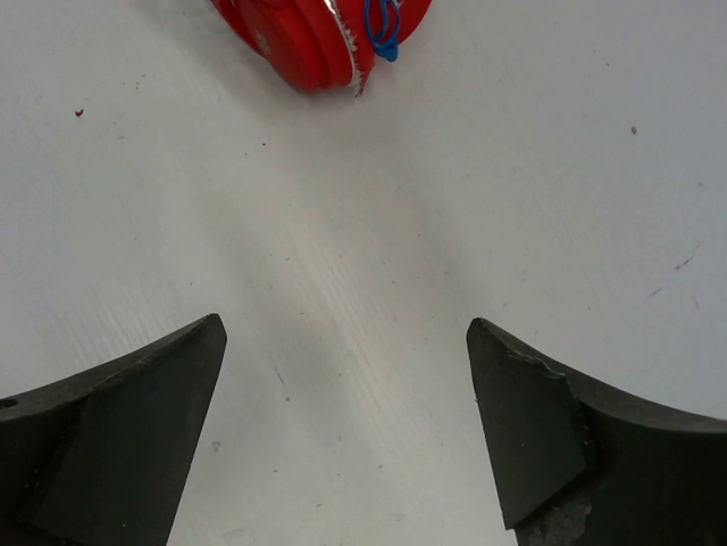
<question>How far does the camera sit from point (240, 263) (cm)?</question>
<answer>27.2 centimeters</answer>
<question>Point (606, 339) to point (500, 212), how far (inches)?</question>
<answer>4.8 inches</answer>
